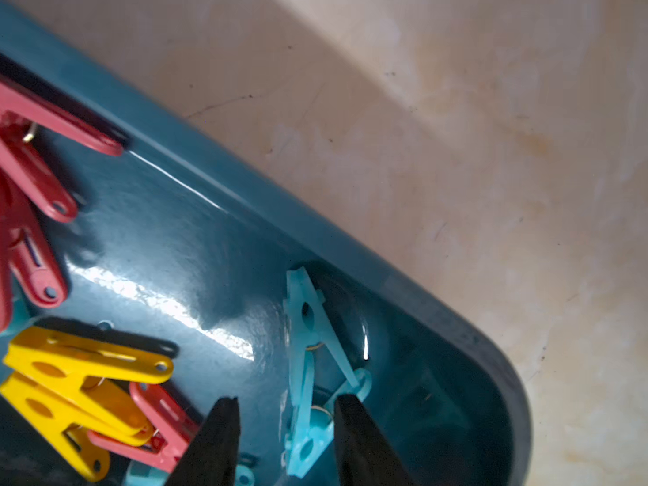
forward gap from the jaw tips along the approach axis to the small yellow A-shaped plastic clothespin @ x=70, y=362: 19 millimetres.
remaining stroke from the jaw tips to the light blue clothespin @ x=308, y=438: 21 millimetres.
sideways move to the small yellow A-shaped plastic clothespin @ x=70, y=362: Left by 80 millimetres.
